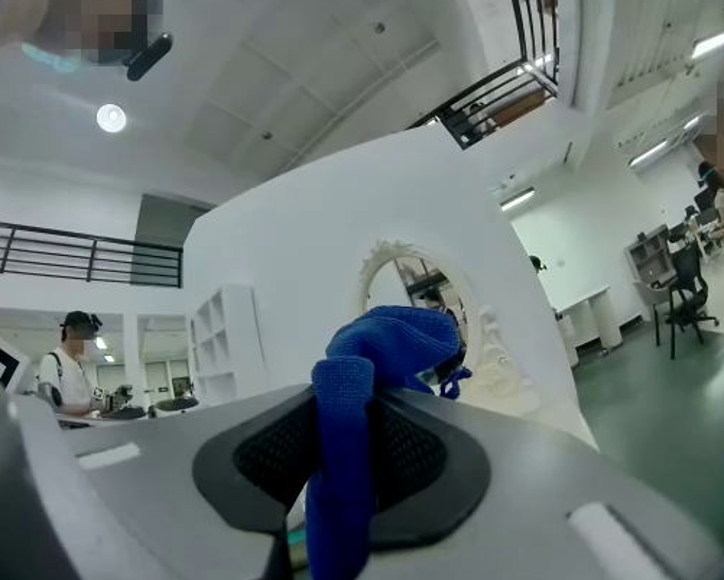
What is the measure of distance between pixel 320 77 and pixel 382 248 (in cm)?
435.8

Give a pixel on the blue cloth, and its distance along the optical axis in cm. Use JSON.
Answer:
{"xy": [372, 359], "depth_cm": 10.1}

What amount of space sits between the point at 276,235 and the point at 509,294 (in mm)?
1460

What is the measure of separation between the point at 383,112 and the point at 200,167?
4051 mm

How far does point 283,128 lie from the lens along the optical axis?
372.8 cm

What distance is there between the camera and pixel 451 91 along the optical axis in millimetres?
3454

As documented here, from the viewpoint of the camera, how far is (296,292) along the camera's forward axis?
1341 mm

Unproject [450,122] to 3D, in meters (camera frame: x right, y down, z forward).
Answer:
(1.230, -2.217, 2.386)

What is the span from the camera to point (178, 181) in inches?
118.56

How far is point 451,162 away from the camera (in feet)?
2.767

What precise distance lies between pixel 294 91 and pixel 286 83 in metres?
0.240

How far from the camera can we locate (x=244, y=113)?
3.070 metres

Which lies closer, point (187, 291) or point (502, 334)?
point (502, 334)

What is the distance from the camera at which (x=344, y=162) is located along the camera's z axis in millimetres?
1178

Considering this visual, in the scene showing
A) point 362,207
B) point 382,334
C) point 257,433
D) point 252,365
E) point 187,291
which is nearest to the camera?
point 257,433

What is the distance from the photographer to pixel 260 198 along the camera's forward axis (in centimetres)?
168.5

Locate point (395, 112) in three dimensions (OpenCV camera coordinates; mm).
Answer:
(781, -3769, 3834)
